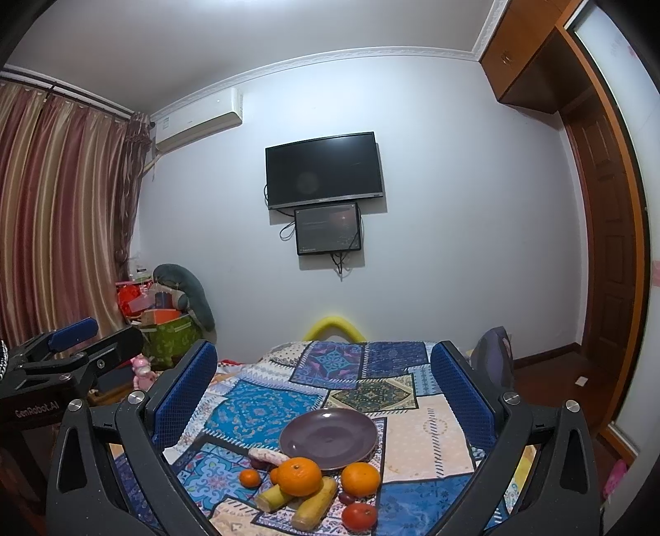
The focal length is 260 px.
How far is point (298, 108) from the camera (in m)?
1.57
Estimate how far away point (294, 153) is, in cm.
152.9
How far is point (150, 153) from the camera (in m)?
1.84
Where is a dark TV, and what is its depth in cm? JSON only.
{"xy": [325, 170], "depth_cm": 150.2}
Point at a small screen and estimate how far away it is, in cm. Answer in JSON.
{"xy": [327, 229], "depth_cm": 152.7}
